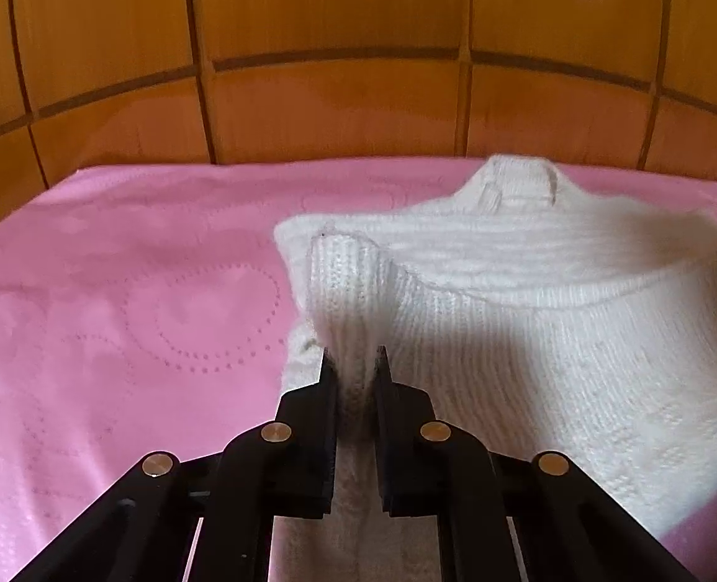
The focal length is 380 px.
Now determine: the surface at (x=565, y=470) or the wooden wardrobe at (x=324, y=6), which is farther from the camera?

wooden wardrobe at (x=324, y=6)

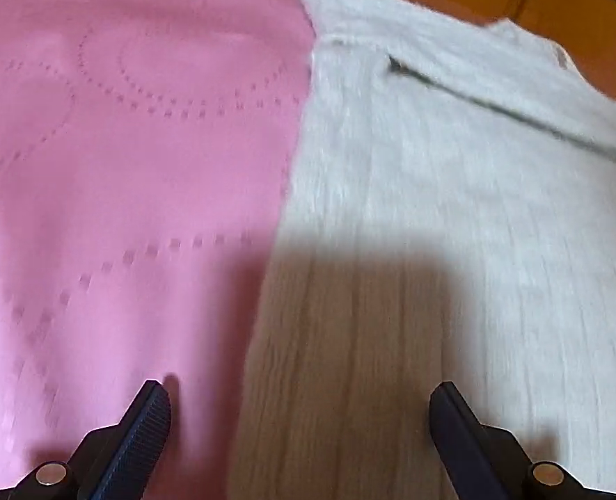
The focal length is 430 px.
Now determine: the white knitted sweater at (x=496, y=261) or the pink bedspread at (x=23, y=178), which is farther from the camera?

white knitted sweater

